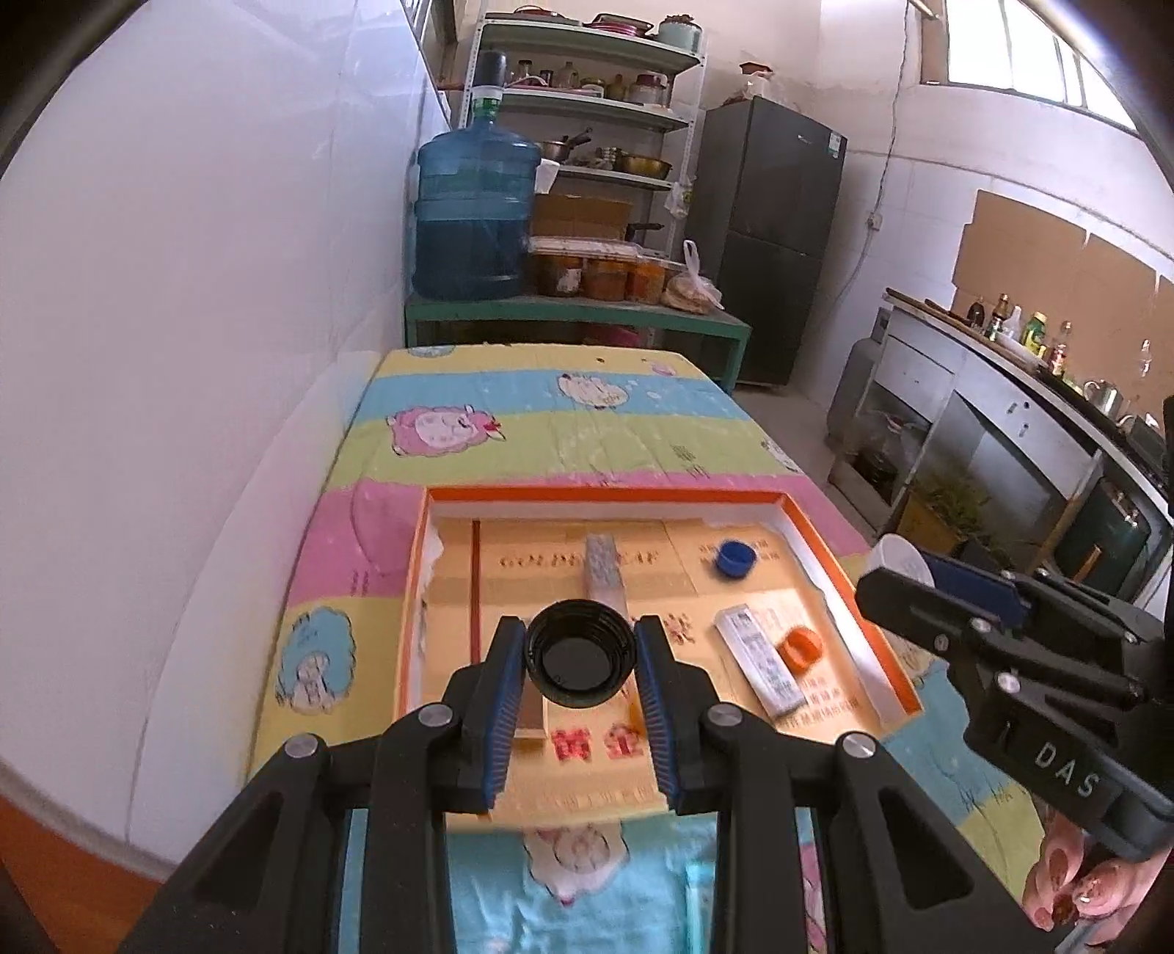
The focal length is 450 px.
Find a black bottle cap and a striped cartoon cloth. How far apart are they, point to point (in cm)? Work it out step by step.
Black bottle cap: at (580, 654), depth ≈ 12.3 cm
Striped cartoon cloth: at (514, 434), depth ≈ 45.3 cm
Offset across the image ≈ 13.8 cm
Depth offset = 45.3 − 12.3 = 33.0 cm
Straight-line distance = √(offset across the image² + depth offset²) = √(13.8² + 33.0²) = 35.8 cm
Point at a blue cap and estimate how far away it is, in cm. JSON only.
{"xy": [737, 560], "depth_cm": 31.7}
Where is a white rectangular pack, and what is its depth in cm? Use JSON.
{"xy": [760, 659], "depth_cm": 25.0}
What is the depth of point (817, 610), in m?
0.30
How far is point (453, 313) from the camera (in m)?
0.85
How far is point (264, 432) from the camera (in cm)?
24.4
